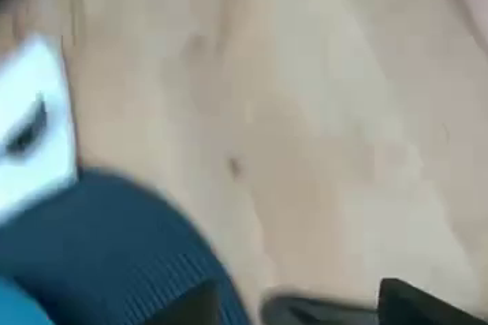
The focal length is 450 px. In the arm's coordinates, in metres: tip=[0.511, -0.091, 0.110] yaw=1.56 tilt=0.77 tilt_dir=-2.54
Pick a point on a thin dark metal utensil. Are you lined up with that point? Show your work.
Thin dark metal utensil: pixel (15, 148)
Going straight down, the gripper lands at: (393, 310)
Error right in the image ≈ -0.290 m
Error up in the image ≈ 0.134 m
Image right, in the arm's axes = (cos(yaw), sin(yaw)) = (cos(1.56), sin(1.56)) = (0.011, 1.000)
Image up, in the arm's axes = (-sin(yaw), cos(yaw)) = (-1.000, 0.011)
Move = error right × image right + error up × image up = -0.290 × (0.011, 1.000) + 0.134 × (-1.000, 0.011) = (-0.137, -0.289) m
Goal = tip + move = (0.511, -0.091) + (-0.137, -0.289) = (0.374, -0.380) m
Distance to move = √((-0.137)² + (-0.289)²) = 0.320 m
Lined up (within 0.02 m)? 0.320 ≥ 0.02, so no
